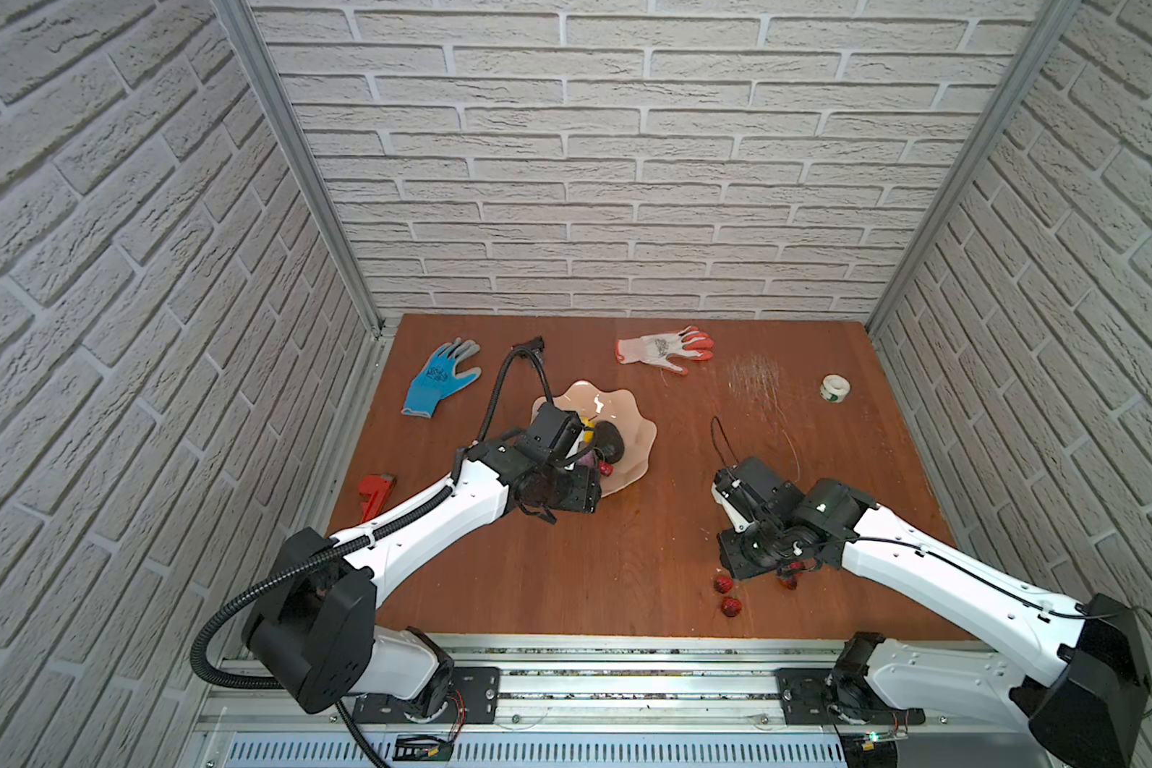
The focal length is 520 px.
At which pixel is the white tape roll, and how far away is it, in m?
(835, 388), 1.101 m
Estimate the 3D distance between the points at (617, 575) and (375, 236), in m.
0.832
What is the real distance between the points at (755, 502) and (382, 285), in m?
0.957
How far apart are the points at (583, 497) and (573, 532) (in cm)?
19.2
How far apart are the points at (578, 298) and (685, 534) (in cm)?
59.8
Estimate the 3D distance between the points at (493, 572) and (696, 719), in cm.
37.7
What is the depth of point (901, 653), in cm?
62.6
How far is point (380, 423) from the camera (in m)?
1.065
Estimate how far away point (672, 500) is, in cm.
95.8
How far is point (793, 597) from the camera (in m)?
0.854
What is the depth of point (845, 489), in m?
0.567
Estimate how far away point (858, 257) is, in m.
1.154
